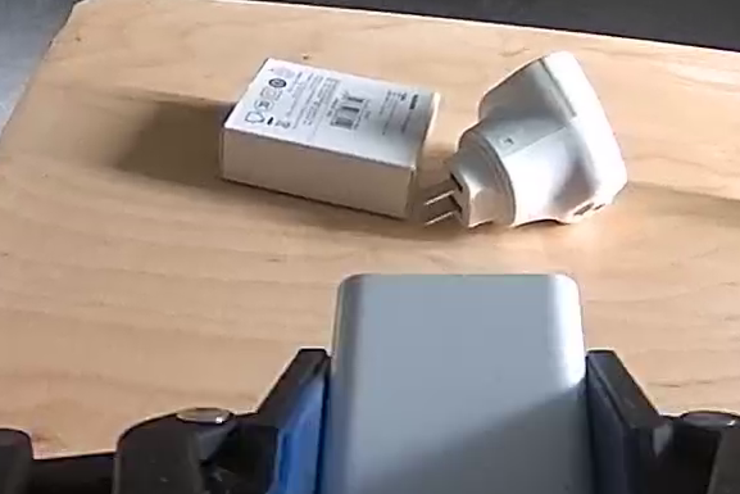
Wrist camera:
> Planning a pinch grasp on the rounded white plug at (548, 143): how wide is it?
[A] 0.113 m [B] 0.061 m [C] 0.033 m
B
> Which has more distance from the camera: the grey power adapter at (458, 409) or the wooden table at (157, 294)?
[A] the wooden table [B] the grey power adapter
A
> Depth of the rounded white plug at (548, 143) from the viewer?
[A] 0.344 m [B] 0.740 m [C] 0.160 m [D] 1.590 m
A
